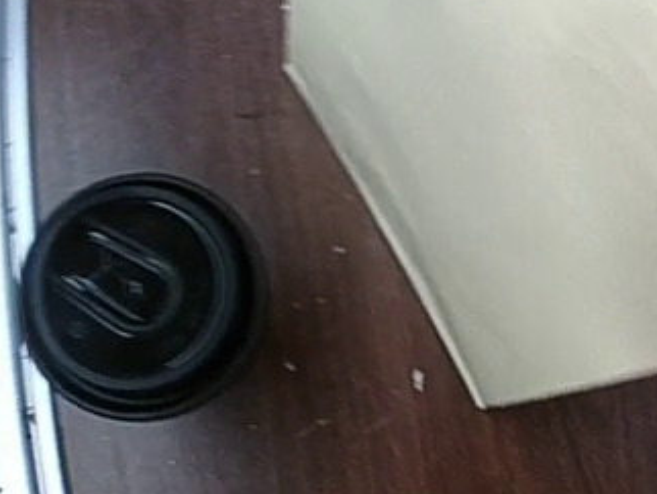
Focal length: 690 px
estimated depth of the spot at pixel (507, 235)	21.2 centimeters.
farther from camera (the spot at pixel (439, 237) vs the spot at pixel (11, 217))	The spot at pixel (11, 217).
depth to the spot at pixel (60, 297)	21.6 centimeters.
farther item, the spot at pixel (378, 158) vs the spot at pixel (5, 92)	The spot at pixel (5, 92).
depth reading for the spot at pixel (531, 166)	17.7 centimeters.
